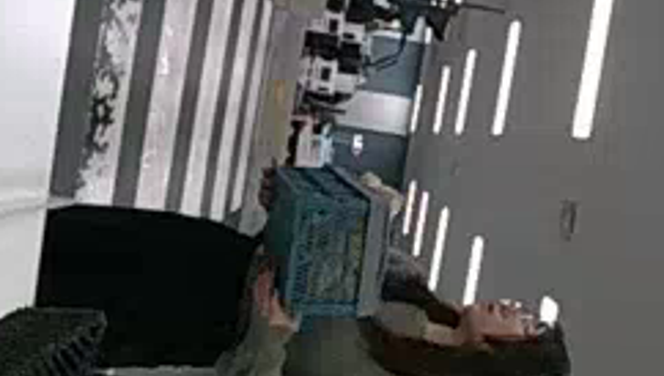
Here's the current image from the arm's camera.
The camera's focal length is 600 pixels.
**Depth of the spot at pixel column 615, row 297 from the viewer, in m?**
The depth is 3.396 metres.

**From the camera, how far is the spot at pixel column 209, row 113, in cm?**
Approximately 449.5 centimetres.

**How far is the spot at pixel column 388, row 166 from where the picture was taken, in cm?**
I'd say 1355.2 centimetres.

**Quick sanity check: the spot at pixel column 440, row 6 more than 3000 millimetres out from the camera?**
yes

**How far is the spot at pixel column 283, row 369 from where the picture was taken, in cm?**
Its depth is about 116.6 centimetres.

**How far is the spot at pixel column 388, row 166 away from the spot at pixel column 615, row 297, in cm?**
~1022.3 centimetres

